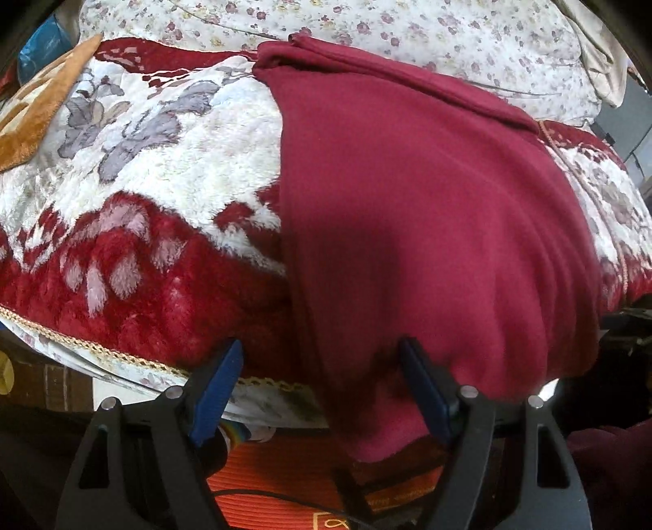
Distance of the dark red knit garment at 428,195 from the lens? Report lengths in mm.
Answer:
Somewhere near 130 mm.
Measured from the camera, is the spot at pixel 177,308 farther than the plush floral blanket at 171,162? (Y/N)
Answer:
N
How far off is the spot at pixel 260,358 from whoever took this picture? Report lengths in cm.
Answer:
I'd estimate 12 cm.
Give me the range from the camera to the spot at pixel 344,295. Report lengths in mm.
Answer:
The spot at pixel 344,295 sits about 111 mm away.
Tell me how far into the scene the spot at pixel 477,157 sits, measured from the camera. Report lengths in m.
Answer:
About 0.17 m from the camera.
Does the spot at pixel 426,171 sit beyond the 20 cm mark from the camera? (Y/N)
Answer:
N
